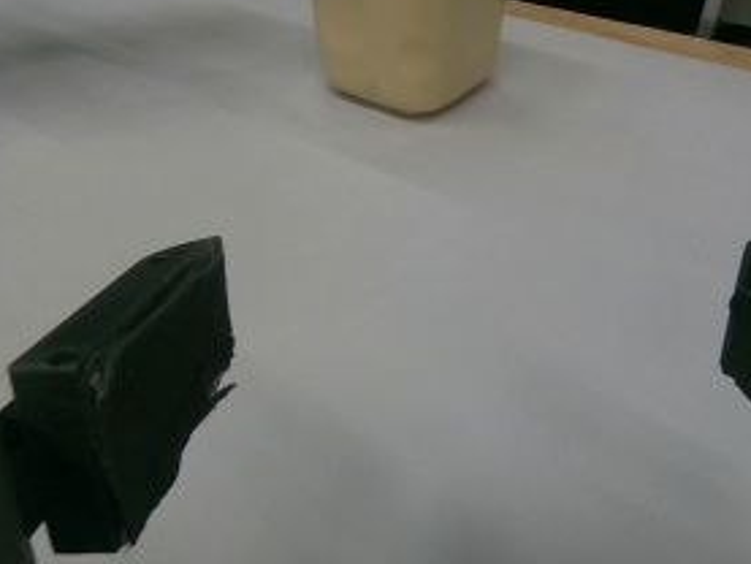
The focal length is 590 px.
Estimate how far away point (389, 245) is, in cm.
23.3
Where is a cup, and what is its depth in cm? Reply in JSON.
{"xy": [410, 1], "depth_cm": 27.0}
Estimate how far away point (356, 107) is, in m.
0.325
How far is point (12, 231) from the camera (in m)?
0.239
